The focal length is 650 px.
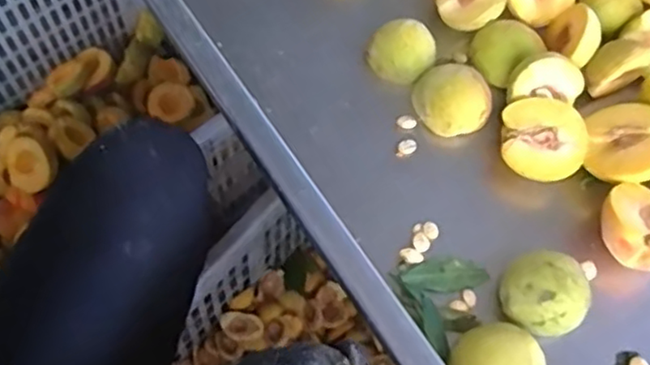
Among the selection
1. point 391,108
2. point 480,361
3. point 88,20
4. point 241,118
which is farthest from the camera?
point 88,20

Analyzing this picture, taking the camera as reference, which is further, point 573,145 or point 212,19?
point 212,19

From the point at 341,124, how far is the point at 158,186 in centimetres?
16.4

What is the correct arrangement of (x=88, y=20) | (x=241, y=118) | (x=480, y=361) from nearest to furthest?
(x=480, y=361) < (x=241, y=118) < (x=88, y=20)

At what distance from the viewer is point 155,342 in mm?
474

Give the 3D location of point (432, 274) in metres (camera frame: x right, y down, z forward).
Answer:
(0.077, 0.065, 0.466)

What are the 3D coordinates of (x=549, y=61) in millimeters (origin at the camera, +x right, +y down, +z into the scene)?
(175, -95, 500)

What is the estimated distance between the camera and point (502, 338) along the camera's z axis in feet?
1.384

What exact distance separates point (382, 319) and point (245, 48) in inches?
10.59

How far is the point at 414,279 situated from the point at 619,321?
0.487ft

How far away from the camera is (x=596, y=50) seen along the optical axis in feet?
1.726

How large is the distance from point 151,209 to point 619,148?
13.72 inches

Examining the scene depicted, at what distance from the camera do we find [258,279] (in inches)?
29.21

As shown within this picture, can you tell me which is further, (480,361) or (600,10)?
(600,10)

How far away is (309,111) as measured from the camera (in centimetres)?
52.7

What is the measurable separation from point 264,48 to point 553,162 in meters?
0.253

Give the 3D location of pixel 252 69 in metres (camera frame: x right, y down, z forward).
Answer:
(-0.061, -0.096, 0.543)

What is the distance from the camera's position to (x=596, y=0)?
56.2cm

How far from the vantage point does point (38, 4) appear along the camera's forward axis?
818 mm

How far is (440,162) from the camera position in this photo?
512 millimetres

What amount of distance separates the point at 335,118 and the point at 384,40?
3.04 inches

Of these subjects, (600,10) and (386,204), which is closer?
(386,204)

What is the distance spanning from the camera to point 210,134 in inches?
25.78
